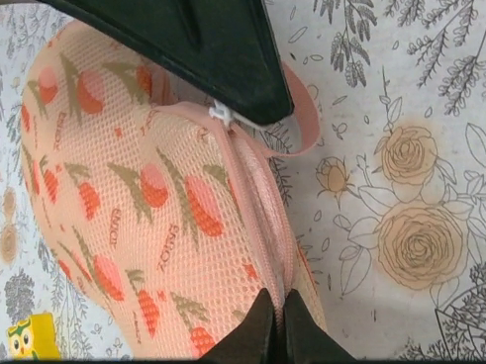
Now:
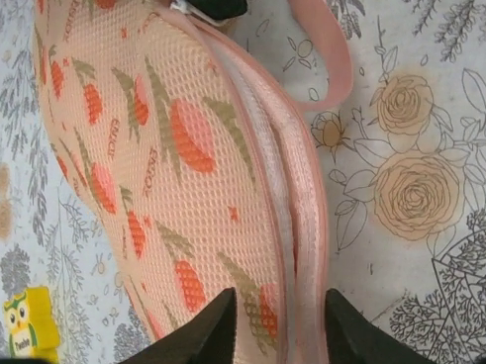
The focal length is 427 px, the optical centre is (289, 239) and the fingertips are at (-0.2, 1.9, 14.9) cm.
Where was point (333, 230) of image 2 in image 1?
[336, 275]
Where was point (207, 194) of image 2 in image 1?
[219, 256]
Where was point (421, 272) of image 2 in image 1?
[424, 321]
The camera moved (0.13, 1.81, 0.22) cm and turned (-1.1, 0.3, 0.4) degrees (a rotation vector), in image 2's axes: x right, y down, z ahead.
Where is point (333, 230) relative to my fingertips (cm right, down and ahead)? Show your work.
In image 1: (336, 275)
Lens distortion: small
With the camera's turn undone = (336, 275) rotated by (1.1, -0.3, -0.4) degrees = (334, 266)
Shift in y = 266 - 230 = 36 px
Pixels from centre = 266 - 239 = 27 px
Depth = (focal length * move down - pixels from centre * move ahead) / shift = (427 * 1.81 - 27 * 0.22) / 36 = (772.87 - 5.94) / 36 = 766.93 / 36 = 21.3 cm
Right of the camera = (x - centre x) * depth / focal length = (333 - 289) * 21.3 / 427 = 2.2 cm
Down from the camera = (y - centre y) * depth / focal length = (230 - 239) * 21.3 / 427 = -0.4 cm
Offset = (right, down, depth) - fingertips = (2.2, -0.4, 21.3) - (-0.2, 1.9, 14.9) = (2.4, -2.3, 6.4) cm
Would closing now pinch that exact spot? no
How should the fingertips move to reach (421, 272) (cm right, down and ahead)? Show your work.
In image 1: (424, 321)
Lens distortion: small
With the camera's turn undone = (424, 321) rotated by (1.1, -0.3, -0.4) degrees = (422, 311)
Shift in y = 311 - 272 = 39 px
Pixels from centre = 311 - 239 = 72 px
Depth = (focal length * move down - pixels from centre * move ahead) / shift = (427 * 1.81 - 72 * 0.22) / 39 = (772.87 - 15.84) / 39 = 757.03 / 39 = 19.4 cm
Right of the camera = (x - centre x) * depth / focal length = (421 - 289) * 19.4 / 427 = 6.0 cm
Down from the camera = (y - centre y) * depth / focal length = (272 - 239) * 19.4 / 427 = 1.5 cm
Offset = (right, down, depth) - fingertips = (6.0, 1.5, 19.4) - (-0.2, 1.9, 14.9) = (6.2, -0.4, 4.5) cm
Would closing now pinch that exact spot? no
